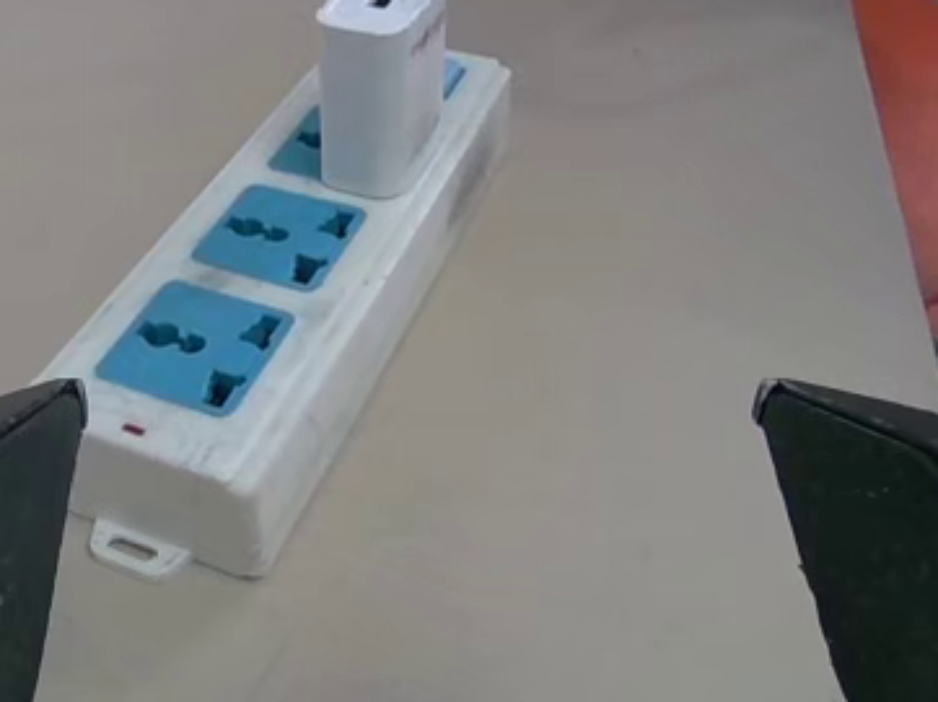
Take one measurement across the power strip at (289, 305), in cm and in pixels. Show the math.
Real size ≈ 6.0 cm
Opposite edges: (166, 235), (386, 361)
Apparent size = √((386 - 166)² + (361 - 235)²) = 254 px
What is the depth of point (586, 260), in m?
0.283
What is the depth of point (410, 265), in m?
0.251
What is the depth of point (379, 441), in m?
0.240
